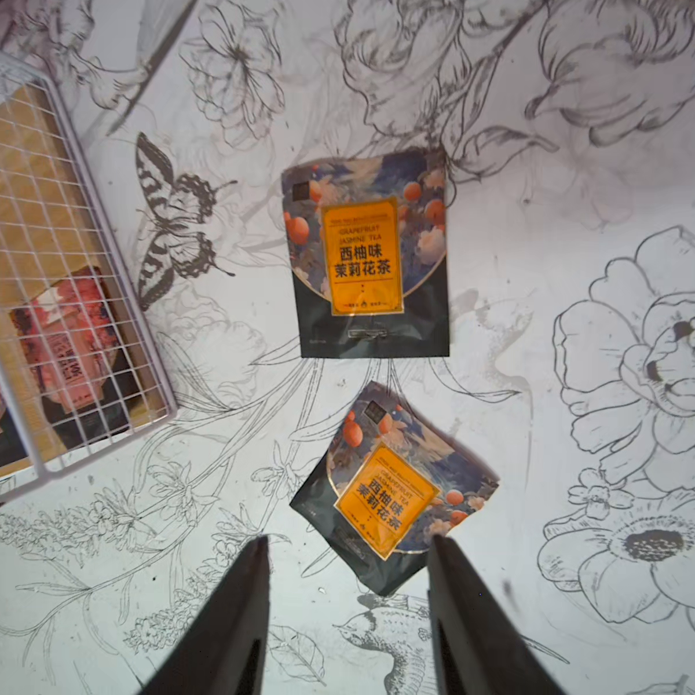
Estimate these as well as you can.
Question: How far does the hand have to reach forward to get level with the orange sachet at pixel 395,494? (Unit: mm) Just the number.
Answer: 83

Question: Is the orange sachet at pixel 395,494 on the gripper's right or left side?
Answer: right

